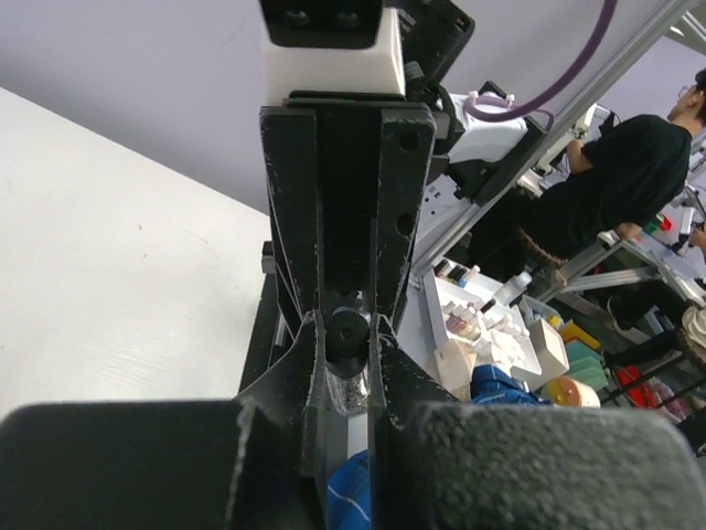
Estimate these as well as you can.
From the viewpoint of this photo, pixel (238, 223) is 31.1in away.
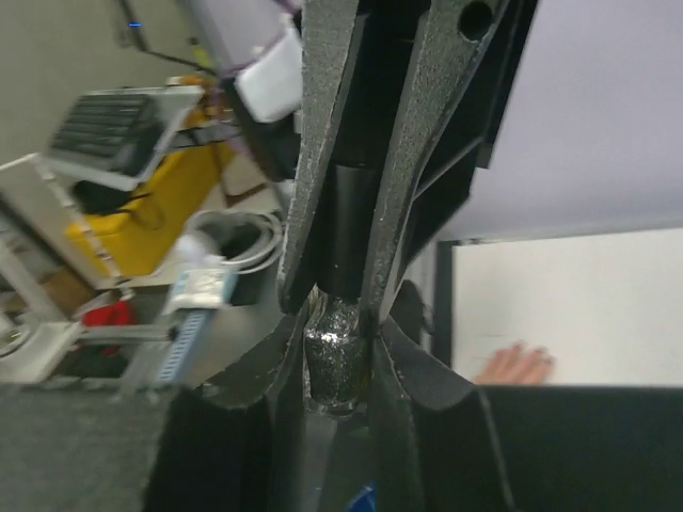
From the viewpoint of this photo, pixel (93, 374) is 32.3in away.
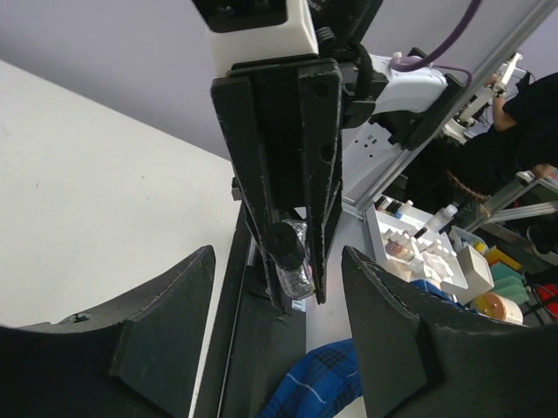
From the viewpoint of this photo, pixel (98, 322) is 2.8in away.
